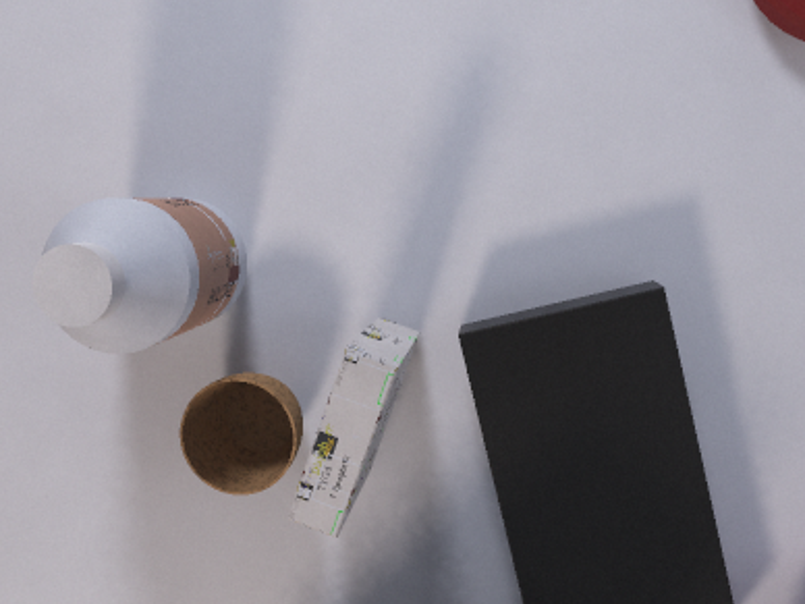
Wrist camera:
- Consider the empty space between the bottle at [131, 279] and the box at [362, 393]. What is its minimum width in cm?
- 6.7 cm
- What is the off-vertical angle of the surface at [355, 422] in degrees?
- 90 degrees
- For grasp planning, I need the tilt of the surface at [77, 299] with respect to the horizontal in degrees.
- 0 degrees
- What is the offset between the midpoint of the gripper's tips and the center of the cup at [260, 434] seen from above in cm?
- 10.6 cm
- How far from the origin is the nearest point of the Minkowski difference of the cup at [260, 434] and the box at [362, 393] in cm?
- 1.1 cm
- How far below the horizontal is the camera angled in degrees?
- 82 degrees
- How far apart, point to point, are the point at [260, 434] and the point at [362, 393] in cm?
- 12.2 cm
